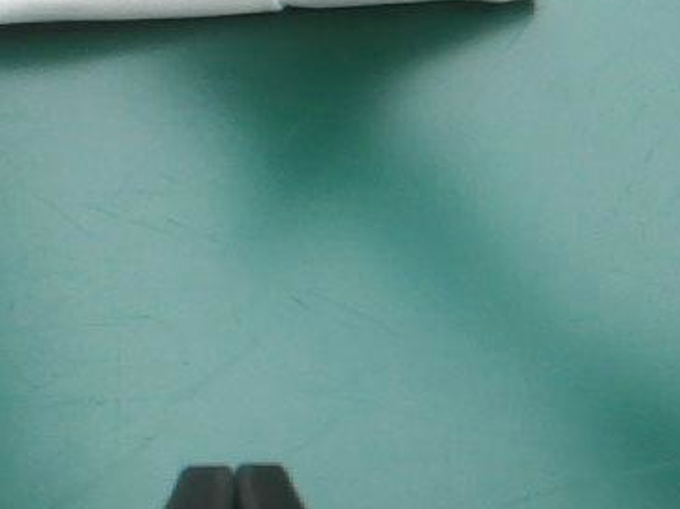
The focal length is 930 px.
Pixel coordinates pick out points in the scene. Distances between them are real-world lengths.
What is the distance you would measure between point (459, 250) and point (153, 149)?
134 millimetres

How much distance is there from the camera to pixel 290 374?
0.361 m

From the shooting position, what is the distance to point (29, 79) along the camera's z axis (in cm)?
37.2

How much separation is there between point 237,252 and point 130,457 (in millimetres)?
92

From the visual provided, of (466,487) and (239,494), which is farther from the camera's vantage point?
(466,487)

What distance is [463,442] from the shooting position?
14.60 inches

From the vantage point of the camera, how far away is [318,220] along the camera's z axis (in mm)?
385

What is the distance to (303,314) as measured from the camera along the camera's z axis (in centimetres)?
37.0

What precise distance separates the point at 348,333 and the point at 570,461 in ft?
0.330

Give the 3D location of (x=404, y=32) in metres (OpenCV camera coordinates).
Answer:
(0.028, -0.099, 0.426)

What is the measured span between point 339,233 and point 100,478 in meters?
0.137

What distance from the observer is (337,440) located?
0.357 metres

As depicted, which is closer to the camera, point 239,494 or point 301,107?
point 239,494

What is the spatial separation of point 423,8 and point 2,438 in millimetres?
263

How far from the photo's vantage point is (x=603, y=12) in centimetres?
45.8

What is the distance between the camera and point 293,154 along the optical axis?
1.288 feet

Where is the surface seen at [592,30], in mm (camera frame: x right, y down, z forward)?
(115, -103, 453)

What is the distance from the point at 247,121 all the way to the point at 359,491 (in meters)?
0.158

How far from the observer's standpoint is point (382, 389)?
1.211ft

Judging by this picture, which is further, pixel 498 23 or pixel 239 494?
pixel 498 23

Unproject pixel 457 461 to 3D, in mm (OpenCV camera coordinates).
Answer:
(45, 81, 368)
